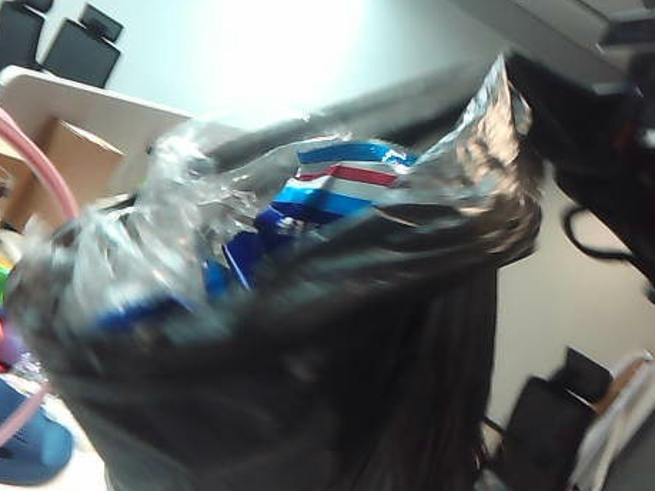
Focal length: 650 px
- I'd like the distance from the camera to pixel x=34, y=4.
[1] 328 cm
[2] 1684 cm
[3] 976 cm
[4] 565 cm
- 1
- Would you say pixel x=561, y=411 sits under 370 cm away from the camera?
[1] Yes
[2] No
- 1
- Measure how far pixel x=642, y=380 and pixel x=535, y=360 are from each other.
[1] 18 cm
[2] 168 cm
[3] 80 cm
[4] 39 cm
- 3
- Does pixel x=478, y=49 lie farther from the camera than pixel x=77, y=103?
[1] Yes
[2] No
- 1
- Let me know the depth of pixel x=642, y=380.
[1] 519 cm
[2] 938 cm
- 1
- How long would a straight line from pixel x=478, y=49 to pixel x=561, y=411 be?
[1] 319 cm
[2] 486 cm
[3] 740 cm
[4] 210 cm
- 1
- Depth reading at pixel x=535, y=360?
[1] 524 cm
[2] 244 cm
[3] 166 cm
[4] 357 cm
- 1
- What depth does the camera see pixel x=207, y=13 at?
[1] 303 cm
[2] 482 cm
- 2
